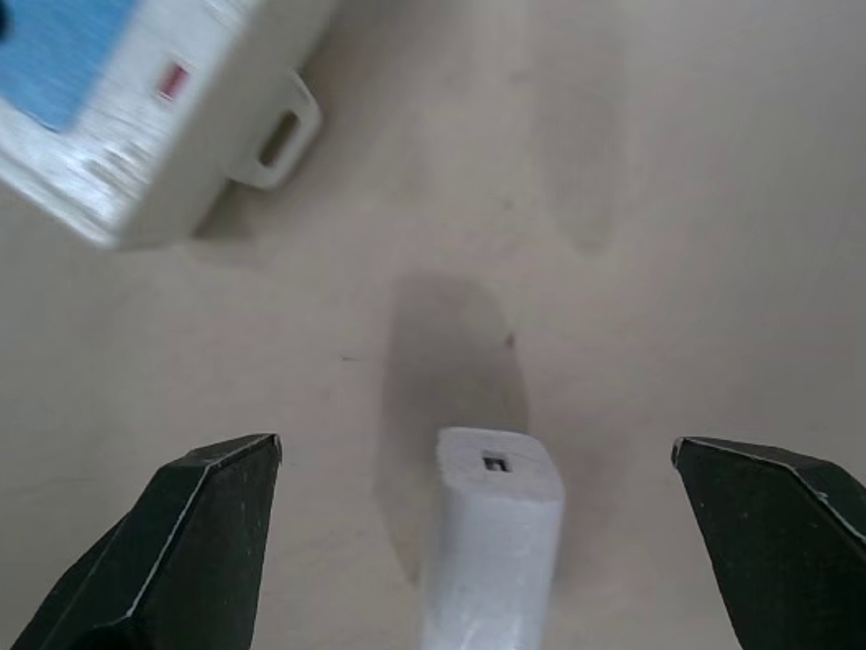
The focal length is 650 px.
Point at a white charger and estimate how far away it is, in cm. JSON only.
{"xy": [487, 575], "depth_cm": 12.6}
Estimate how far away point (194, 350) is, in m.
0.14
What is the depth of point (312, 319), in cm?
14.5
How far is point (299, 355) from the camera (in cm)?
14.8
